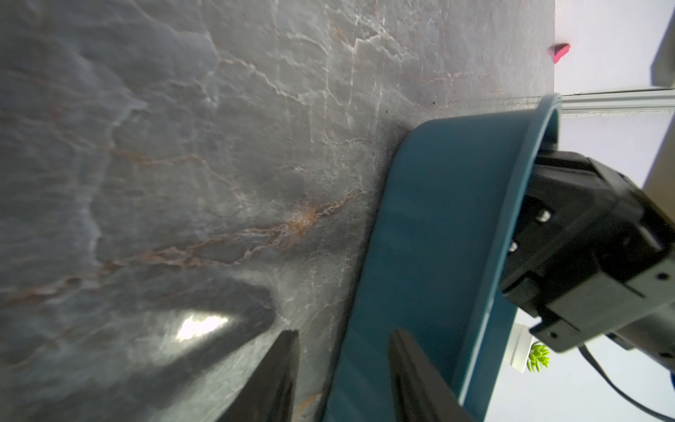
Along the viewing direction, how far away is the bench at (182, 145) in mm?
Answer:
around 66 millimetres
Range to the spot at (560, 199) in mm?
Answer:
around 101 millimetres
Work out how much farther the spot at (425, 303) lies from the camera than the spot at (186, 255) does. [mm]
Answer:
around 30 millimetres
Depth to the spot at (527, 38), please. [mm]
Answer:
around 300 millimetres
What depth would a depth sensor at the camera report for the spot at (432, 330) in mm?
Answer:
around 97 millimetres
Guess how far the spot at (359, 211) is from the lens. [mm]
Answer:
around 129 millimetres
